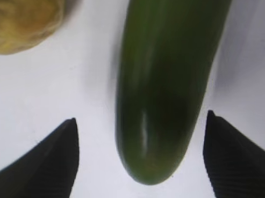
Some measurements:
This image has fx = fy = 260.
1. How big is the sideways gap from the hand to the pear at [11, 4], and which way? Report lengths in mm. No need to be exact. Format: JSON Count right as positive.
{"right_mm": -54}
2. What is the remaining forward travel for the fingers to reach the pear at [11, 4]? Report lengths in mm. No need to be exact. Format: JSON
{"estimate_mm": 17}
